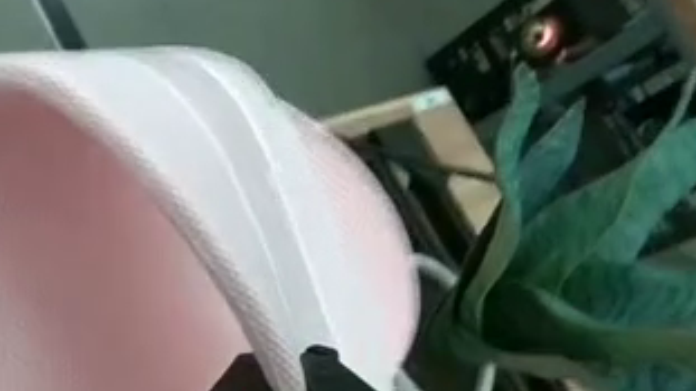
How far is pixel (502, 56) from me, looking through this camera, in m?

2.37 meters from the camera.

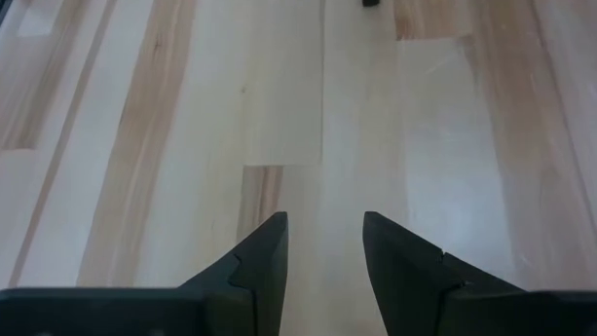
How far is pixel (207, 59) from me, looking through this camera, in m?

0.21 meters from the camera.

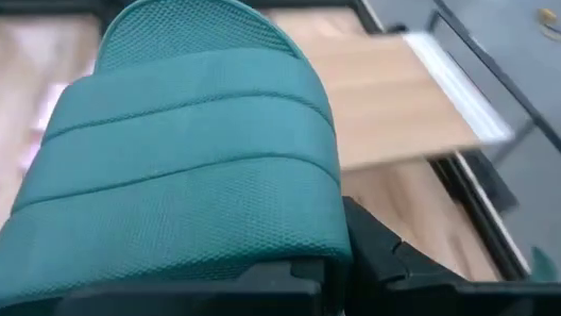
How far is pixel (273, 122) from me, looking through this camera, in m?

0.09 meters from the camera.

